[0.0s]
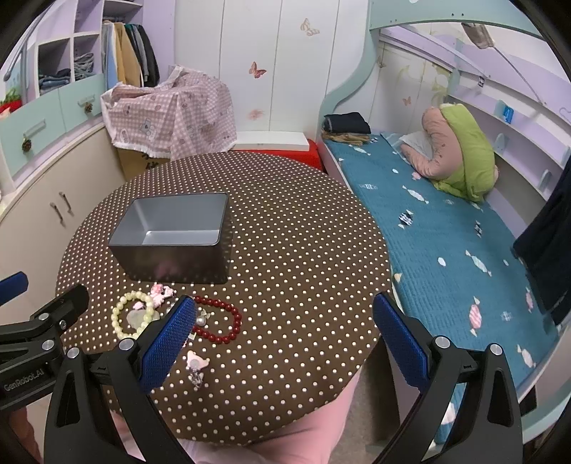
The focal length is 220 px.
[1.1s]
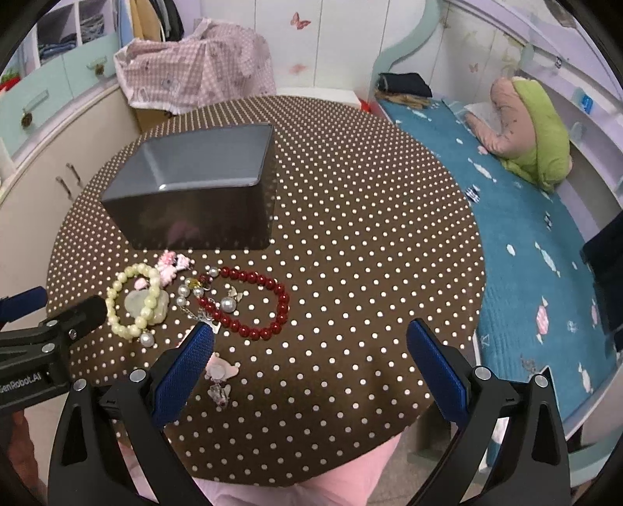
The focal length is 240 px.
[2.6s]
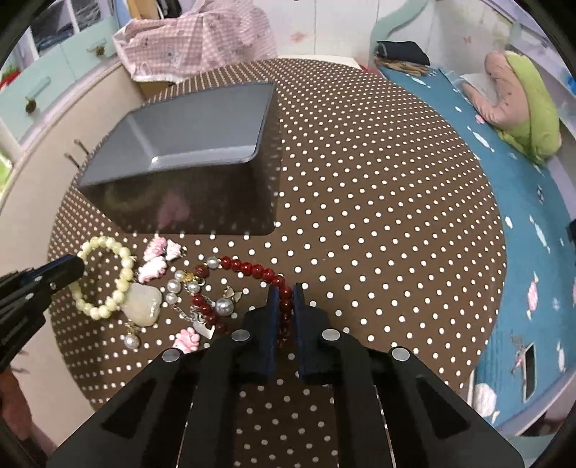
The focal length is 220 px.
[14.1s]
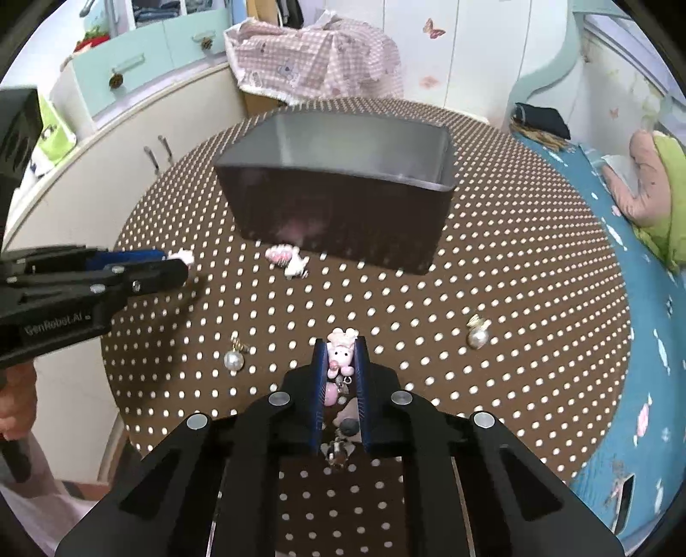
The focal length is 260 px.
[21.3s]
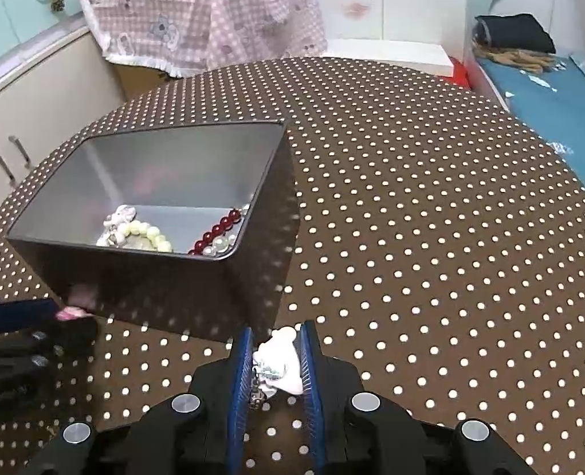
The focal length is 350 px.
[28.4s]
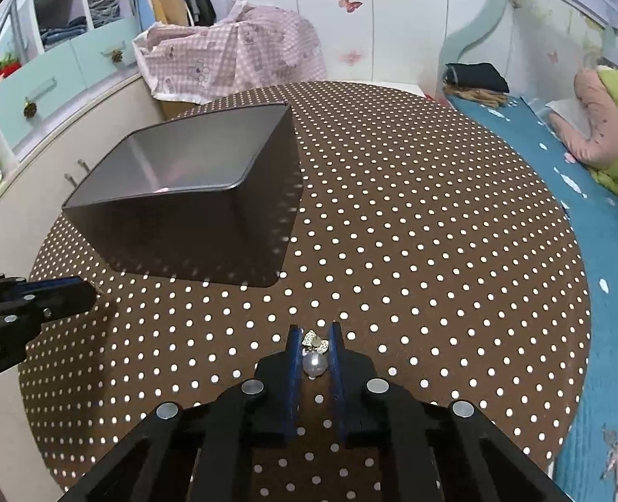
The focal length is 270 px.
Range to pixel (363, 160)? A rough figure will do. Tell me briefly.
Measured from the camera, pixel (363, 160) is 225 millimeters away.
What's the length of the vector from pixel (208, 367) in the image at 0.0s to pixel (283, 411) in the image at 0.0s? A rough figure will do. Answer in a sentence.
The vector from pixel (208, 367) in the image at 0.0s to pixel (283, 411) in the image at 0.0s has a length of 85 millimeters.
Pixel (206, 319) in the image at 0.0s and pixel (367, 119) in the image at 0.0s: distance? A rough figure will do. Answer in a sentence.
The distance of pixel (206, 319) in the image at 0.0s from pixel (367, 119) in the image at 0.0s is about 1872 millimeters.
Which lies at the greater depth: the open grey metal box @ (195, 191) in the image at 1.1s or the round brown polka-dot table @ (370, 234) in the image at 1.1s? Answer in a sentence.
Comparing how far the open grey metal box @ (195, 191) in the image at 1.1s and the round brown polka-dot table @ (370, 234) in the image at 1.1s are from the camera, the farther is the round brown polka-dot table.
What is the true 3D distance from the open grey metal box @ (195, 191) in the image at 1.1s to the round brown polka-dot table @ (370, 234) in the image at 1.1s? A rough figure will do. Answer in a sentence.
The segment joining the open grey metal box @ (195, 191) in the image at 1.1s and the round brown polka-dot table @ (370, 234) in the image at 1.1s has a length of 151 millimeters.
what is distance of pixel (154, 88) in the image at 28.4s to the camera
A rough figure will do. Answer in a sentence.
The z-distance from the camera to pixel (154, 88) in the image at 28.4s is 808 millimeters.
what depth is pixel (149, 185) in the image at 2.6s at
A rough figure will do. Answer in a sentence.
The distance from the camera to pixel (149, 185) in the image at 2.6s is 107 millimeters.
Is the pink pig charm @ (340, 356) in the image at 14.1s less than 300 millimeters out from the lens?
yes
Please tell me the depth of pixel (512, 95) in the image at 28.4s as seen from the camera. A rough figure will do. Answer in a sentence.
Relative to the camera, pixel (512, 95) in the image at 28.4s sits at a depth of 1137 millimeters.
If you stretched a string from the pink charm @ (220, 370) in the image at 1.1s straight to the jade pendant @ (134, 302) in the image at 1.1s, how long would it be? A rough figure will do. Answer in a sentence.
The Euclidean distance from the pink charm @ (220, 370) in the image at 1.1s to the jade pendant @ (134, 302) in the image at 1.1s measures 93 millimeters.
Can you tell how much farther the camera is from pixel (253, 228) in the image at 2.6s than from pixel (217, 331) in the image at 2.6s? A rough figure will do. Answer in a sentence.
Relative to pixel (217, 331) in the image at 2.6s, pixel (253, 228) in the image at 2.6s is further back by 21 millimeters.
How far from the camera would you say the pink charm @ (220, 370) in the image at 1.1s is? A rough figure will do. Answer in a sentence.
The depth of the pink charm @ (220, 370) in the image at 1.1s is 140 millimeters.
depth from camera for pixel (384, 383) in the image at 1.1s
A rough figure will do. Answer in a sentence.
Looking through the camera, pixel (384, 383) in the image at 1.1s is about 142 millimeters away.
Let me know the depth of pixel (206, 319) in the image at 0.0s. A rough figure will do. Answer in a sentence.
Seen from the camera, pixel (206, 319) in the image at 0.0s lies at a depth of 223 millimeters.
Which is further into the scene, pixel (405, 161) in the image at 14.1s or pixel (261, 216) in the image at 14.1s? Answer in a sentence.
Between pixel (405, 161) in the image at 14.1s and pixel (261, 216) in the image at 14.1s, the object deeper in the scene is pixel (405, 161) in the image at 14.1s.
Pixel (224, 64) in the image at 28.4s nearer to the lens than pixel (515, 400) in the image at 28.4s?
no
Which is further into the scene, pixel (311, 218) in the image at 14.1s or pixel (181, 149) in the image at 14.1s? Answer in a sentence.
Out of pixel (311, 218) in the image at 14.1s and pixel (181, 149) in the image at 14.1s, the one further from the camera is pixel (181, 149) in the image at 14.1s.
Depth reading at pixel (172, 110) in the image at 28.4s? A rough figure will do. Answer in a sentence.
From the lens, pixel (172, 110) in the image at 28.4s is about 946 millimeters away.
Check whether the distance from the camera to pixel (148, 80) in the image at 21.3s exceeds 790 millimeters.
yes
